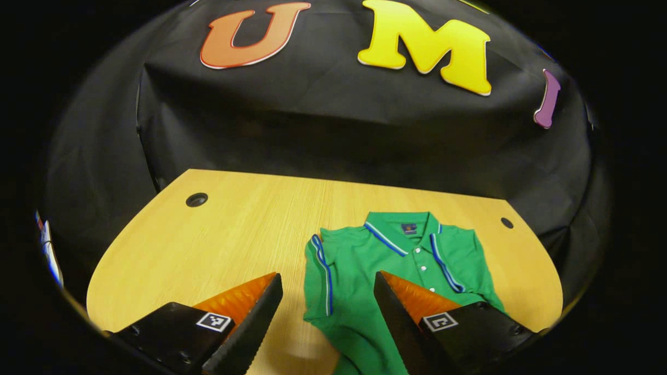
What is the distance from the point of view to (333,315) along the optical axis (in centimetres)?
16.3

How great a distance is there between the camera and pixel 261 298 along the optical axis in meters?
0.085

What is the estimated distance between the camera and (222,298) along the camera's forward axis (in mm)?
72

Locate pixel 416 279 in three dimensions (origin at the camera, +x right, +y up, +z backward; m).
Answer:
(0.125, -0.157, -0.208)

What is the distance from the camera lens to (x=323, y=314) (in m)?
0.163

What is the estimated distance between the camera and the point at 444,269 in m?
0.216

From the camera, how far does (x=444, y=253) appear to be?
24.9 centimetres

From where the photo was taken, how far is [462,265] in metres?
0.223

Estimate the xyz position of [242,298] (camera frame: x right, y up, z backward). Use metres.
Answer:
(-0.057, -0.080, -0.079)

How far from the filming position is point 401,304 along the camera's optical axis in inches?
3.20

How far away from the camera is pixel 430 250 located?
0.837ft
